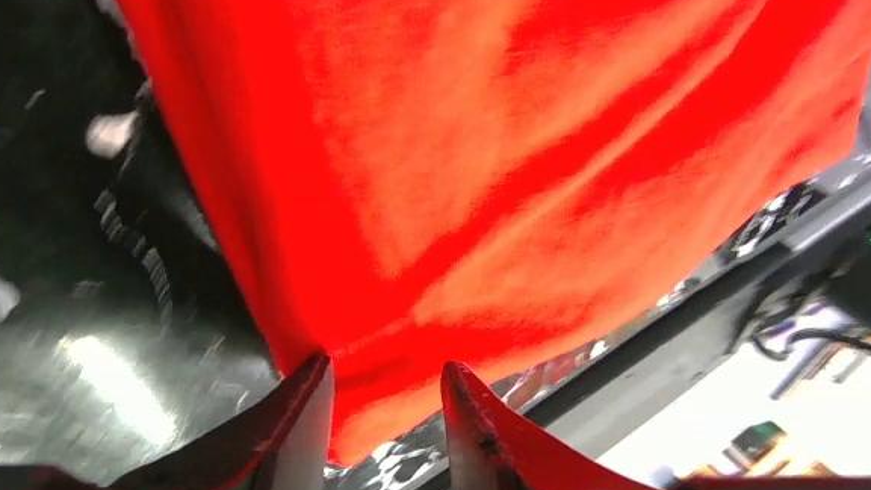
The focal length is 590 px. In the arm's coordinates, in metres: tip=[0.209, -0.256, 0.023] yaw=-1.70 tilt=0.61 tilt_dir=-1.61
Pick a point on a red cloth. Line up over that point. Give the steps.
Red cloth: pixel (461, 142)
Going straight down, the gripper lands at: (374, 362)
Offset right in the image ~ 0.025 m
Offset up in the image ~ 0.054 m
Image right, in the arm's axes = (cos(yaw), sin(yaw)) = (cos(-1.70), sin(-1.70)) = (-0.129, -0.992)
Image up, in the arm's axes = (-sin(yaw), cos(yaw)) = (0.992, -0.129)
Move = offset right * image right + offset up * image up = 0.025 * (-0.129, -0.992) + 0.054 * (0.992, -0.129) = (0.050, -0.032) m
Goal = tip + move = (0.209, -0.256) + (0.050, -0.032) = (0.259, -0.288) m
Length of the move = sqrt(0.050**2 + (-0.032)**2) = 0.059 m
Already lined up (within 0.02 m)? 0.059 >= 0.02, so no
